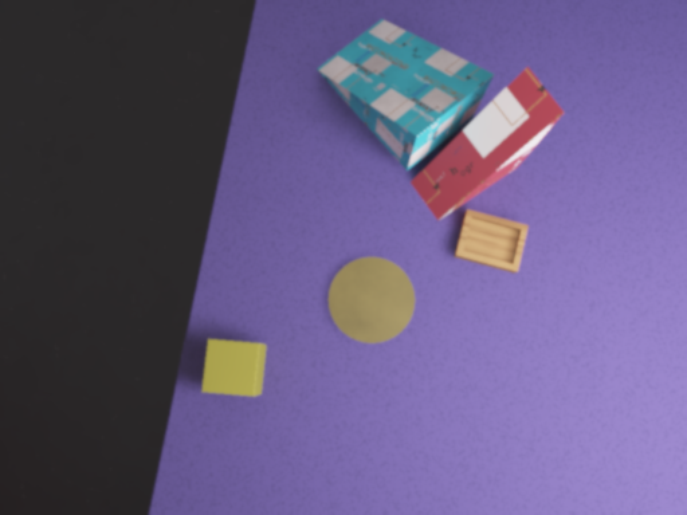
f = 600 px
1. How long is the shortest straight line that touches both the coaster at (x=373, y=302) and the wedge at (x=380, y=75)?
around 11.5 cm
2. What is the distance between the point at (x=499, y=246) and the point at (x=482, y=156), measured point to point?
around 11.9 cm
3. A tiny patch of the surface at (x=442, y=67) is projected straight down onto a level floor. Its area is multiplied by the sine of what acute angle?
around 57 degrees
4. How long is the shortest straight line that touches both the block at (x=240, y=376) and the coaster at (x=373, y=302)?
around 8.3 cm
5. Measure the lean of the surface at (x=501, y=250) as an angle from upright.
around 90 degrees
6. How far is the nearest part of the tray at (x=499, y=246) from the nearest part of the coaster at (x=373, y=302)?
around 6.0 cm
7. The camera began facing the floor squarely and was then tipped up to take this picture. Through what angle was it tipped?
around 10 degrees
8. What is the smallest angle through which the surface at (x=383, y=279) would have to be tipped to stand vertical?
around 90 degrees
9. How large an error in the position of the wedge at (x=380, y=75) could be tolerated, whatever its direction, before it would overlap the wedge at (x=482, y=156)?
around 1.5 cm
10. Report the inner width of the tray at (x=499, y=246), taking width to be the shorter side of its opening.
around 4.3 cm
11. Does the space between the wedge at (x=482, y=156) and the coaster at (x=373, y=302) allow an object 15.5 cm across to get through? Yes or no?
no
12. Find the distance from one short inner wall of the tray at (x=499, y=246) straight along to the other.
around 6.0 cm
